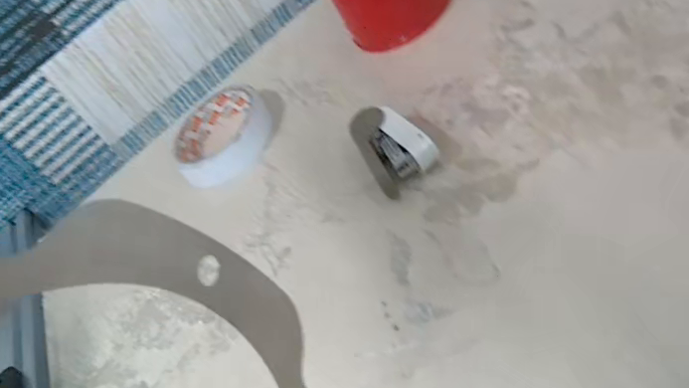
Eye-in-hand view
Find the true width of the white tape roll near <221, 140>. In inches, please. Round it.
3

